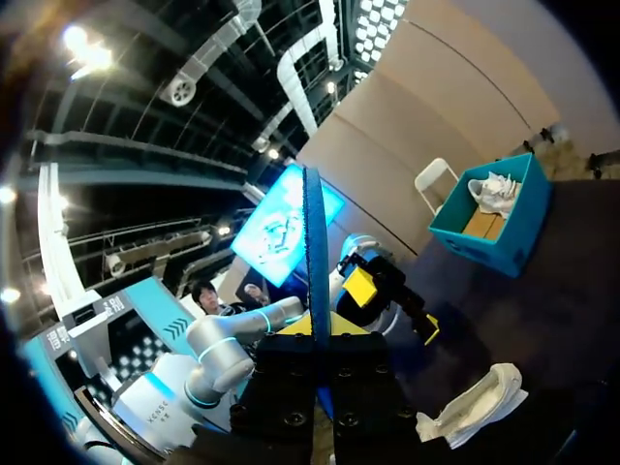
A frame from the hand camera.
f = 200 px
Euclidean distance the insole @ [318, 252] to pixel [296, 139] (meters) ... 6.69
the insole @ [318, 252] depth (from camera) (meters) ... 0.08
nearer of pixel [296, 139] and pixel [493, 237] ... pixel [493, 237]
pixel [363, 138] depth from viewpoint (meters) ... 1.88
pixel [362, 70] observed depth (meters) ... 4.26
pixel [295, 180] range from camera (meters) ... 1.84
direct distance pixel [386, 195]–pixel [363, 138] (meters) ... 0.64
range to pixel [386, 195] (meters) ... 1.98
